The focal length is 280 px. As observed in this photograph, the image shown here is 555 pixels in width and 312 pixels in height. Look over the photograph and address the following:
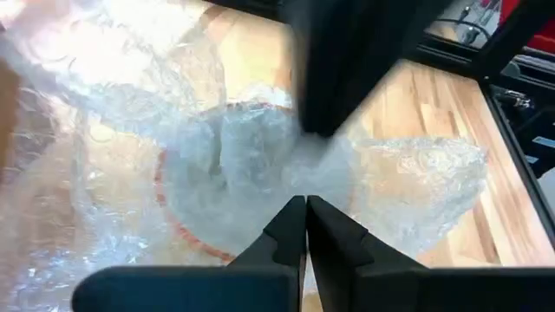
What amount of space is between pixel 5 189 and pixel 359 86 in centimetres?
24.8

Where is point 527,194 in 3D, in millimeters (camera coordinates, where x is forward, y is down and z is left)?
(300, 39, -268)

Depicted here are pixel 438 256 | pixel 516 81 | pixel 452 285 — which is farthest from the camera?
pixel 516 81

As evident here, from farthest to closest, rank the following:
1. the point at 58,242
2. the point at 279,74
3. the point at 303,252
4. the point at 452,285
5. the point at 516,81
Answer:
1. the point at 516,81
2. the point at 279,74
3. the point at 58,242
4. the point at 303,252
5. the point at 452,285

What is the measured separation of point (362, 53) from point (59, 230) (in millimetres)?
218

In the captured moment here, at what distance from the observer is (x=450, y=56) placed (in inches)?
17.11

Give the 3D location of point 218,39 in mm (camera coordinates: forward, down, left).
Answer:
(367, -157, 81)

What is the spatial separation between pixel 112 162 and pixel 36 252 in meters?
0.078

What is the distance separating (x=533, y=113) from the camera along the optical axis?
1.489 feet

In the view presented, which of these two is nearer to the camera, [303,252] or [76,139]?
[303,252]

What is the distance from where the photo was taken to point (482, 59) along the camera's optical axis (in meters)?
0.420

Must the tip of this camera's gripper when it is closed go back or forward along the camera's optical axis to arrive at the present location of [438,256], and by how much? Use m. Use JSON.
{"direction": "forward", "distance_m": 0.122}

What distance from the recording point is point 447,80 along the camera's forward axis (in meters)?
0.422

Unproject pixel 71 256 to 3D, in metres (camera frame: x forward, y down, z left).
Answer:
(0.181, 0.063, 0.136)

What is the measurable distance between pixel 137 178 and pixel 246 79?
16.8cm

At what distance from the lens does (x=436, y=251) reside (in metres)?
0.234

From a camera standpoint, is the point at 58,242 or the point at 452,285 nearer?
the point at 452,285

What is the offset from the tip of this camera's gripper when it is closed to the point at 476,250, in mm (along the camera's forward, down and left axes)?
(134, 62, -162)

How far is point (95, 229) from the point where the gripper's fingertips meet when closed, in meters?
0.164

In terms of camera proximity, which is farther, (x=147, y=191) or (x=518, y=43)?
(x=518, y=43)

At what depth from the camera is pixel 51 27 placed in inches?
12.32

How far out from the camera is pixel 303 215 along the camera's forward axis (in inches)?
3.38

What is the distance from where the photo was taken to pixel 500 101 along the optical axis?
1.494 feet

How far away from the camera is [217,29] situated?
0.382 metres

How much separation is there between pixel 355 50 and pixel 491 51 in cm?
44.5

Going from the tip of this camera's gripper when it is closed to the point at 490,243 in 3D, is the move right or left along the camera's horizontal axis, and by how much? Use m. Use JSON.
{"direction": "right", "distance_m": 0.180}

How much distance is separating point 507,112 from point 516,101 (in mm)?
21
